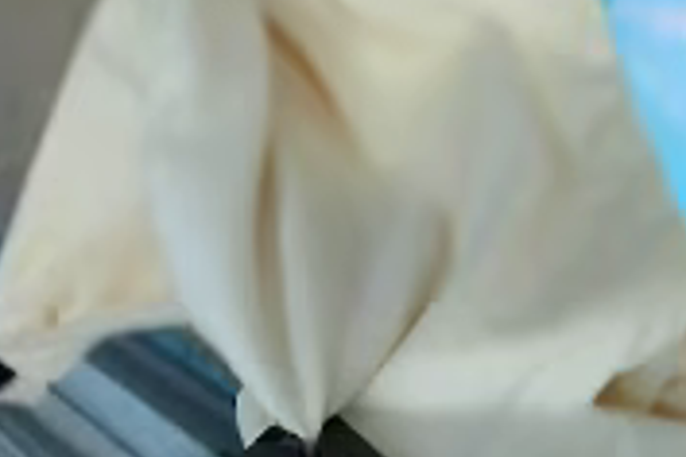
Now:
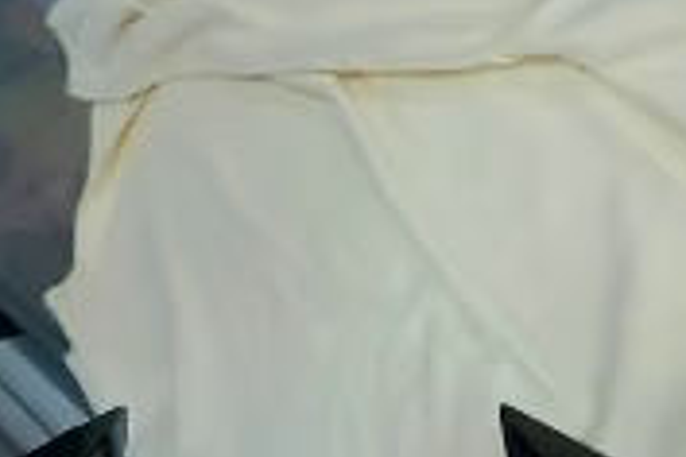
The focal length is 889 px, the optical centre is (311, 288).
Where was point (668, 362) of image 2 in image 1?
out of view
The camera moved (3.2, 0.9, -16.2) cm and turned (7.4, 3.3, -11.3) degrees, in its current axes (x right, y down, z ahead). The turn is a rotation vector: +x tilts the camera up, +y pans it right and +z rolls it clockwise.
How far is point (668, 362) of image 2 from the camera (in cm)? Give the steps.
Same point in image 1: out of view, so can't triangulate
Estimated depth ≈ 38.5 cm
